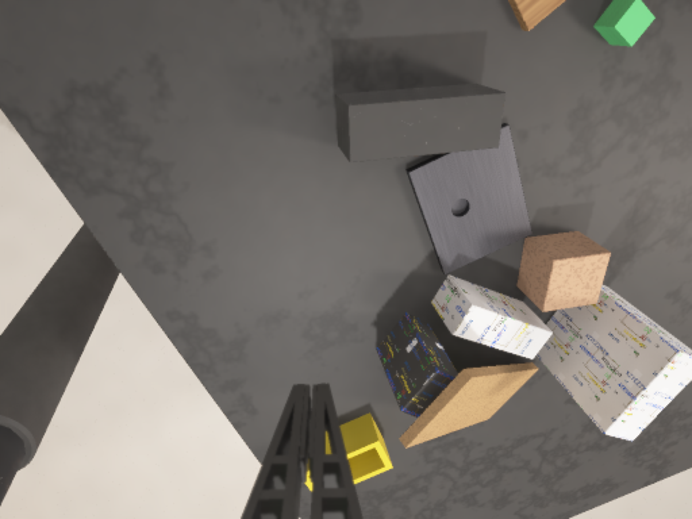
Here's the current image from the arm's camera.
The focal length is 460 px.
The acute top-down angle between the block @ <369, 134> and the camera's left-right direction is 2°.
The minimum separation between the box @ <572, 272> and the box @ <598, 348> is 1.8cm.
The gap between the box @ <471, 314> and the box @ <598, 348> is 4.9cm.
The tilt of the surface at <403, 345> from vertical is 0°.
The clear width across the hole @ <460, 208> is 1.8cm.
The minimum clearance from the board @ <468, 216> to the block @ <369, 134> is 0.5cm.
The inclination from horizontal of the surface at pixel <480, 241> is 0°.
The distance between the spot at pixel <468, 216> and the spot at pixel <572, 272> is 11.4cm.
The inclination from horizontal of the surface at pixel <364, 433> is 90°.
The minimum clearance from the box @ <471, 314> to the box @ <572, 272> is 1.4cm.
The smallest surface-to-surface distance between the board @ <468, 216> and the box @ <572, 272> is 0.6cm.
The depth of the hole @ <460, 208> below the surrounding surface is 0.7cm.
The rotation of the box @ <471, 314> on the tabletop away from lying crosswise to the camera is 26°.
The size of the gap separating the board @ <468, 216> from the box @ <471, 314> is 0.7cm.
